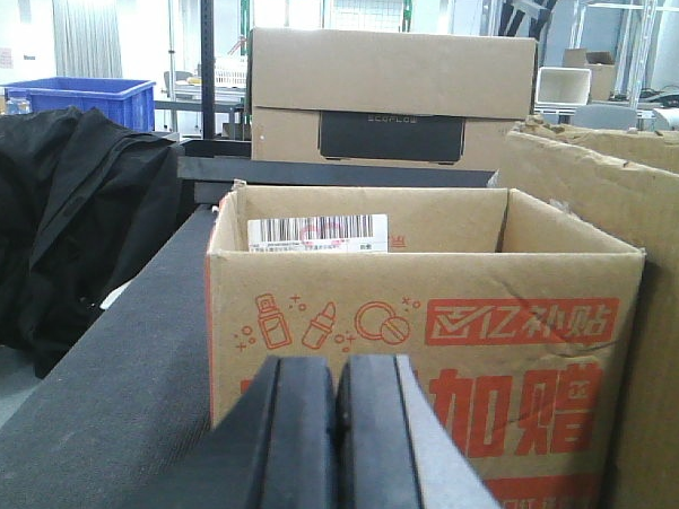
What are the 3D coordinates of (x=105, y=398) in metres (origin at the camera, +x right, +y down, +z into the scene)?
(-0.161, 0.100, 0.388)

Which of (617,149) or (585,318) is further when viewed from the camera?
(617,149)

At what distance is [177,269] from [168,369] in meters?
0.230

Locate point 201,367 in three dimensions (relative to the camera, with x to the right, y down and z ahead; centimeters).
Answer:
(-10.5, 8.6, 42.8)

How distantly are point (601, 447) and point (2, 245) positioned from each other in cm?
103.8

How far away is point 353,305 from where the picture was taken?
9.46 inches

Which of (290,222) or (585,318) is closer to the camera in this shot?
(585,318)

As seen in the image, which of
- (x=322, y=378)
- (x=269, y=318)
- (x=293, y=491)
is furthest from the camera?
(x=269, y=318)

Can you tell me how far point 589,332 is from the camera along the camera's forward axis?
0.844 feet

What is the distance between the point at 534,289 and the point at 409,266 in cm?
5.7

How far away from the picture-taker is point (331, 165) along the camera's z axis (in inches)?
35.14

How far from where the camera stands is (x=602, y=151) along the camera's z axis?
46.1cm

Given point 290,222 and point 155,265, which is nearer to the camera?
point 290,222

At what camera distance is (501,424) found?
10.47 inches

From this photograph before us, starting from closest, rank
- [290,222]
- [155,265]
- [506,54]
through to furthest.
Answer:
[290,222] → [155,265] → [506,54]

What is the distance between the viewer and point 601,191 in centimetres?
30.0

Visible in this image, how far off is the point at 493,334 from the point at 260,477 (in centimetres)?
19.7

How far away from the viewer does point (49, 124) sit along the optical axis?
99.2 cm

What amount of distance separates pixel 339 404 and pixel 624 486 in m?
0.252

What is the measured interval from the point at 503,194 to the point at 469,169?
0.561m

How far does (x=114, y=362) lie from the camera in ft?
1.427

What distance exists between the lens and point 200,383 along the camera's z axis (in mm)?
408

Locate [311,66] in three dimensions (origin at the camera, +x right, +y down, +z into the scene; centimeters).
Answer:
(-4.4, -29.6, 86.6)
